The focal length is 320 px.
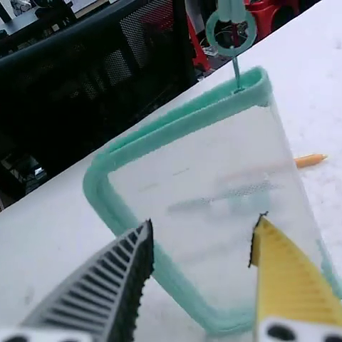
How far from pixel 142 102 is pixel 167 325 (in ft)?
1.777

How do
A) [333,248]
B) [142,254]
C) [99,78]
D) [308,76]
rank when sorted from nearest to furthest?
1. [142,254]
2. [333,248]
3. [308,76]
4. [99,78]

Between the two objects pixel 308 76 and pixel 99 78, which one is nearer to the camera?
pixel 308 76

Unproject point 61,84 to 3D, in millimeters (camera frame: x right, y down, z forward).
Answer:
(-215, -167, 631)

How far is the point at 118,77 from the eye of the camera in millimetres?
695

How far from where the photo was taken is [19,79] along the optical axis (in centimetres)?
57.2

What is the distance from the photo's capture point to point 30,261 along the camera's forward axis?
0.491m

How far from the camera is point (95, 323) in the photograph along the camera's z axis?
0.272ft

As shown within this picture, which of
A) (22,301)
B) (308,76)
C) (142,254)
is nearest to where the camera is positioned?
(142,254)

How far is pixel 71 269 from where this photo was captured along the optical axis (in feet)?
1.477

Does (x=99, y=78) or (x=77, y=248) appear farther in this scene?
(x=99, y=78)

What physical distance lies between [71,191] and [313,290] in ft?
1.745

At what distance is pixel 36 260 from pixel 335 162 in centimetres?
44.9

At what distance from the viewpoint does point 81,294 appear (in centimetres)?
9.2

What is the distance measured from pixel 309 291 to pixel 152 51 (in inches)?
26.57

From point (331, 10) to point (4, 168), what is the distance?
1.724 meters

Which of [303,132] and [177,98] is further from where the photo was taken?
[177,98]

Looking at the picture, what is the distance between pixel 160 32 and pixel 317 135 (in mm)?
390

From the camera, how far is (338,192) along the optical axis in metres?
0.388

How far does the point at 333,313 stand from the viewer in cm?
8.4

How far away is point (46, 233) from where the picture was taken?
0.521 m

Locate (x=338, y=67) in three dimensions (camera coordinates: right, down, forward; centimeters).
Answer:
(29.2, -18.0, 56.0)

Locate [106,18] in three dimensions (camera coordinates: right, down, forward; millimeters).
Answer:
(-113, -269, 569)
